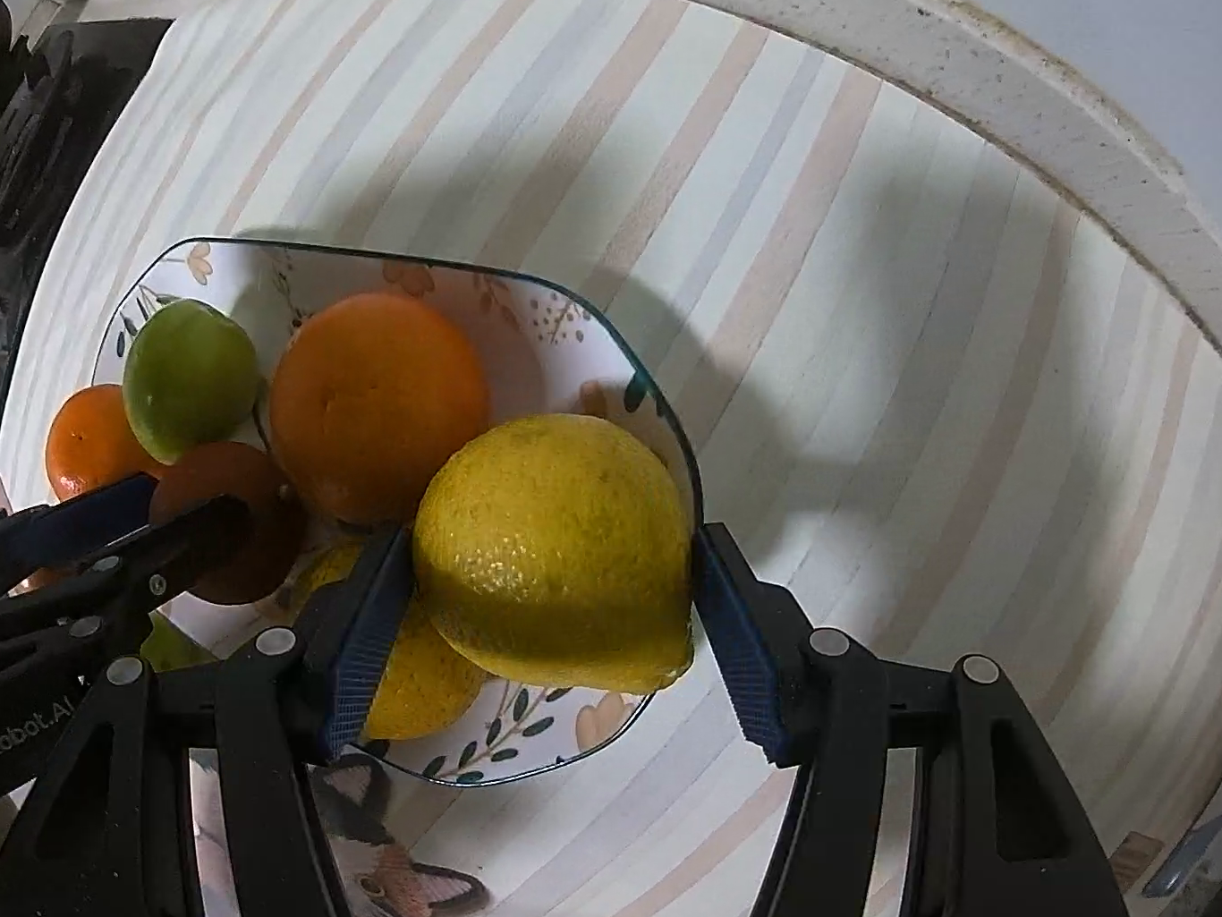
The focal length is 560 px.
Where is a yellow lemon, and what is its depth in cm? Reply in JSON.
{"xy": [551, 531], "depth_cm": 9.7}
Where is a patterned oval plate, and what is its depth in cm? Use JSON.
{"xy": [551, 353], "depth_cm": 15.7}
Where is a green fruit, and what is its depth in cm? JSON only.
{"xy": [193, 374], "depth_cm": 15.7}
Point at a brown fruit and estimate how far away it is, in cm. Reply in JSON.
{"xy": [223, 467], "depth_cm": 14.6}
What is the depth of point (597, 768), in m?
0.16
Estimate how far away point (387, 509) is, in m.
0.14
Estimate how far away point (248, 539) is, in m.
0.14
